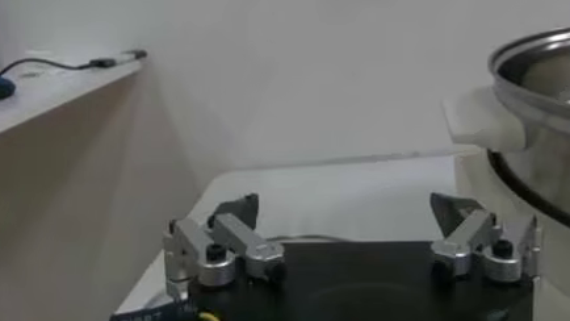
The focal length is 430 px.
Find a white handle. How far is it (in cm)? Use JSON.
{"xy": [483, 125], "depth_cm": 28.2}
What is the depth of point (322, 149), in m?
0.710
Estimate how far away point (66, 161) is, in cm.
79.3
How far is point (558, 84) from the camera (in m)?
0.394
